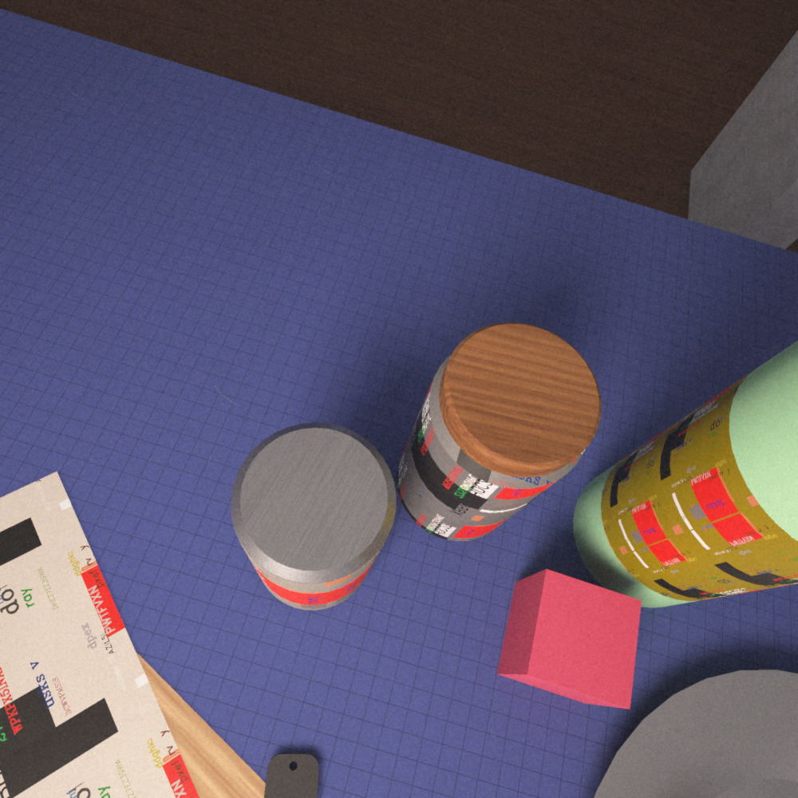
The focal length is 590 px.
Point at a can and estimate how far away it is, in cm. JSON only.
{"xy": [313, 512], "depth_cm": 23.0}
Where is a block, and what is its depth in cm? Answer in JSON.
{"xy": [571, 639], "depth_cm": 29.1}
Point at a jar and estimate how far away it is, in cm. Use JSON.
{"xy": [496, 429], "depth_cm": 23.7}
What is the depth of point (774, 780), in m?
0.32
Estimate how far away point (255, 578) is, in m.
0.33
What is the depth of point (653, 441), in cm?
30.4
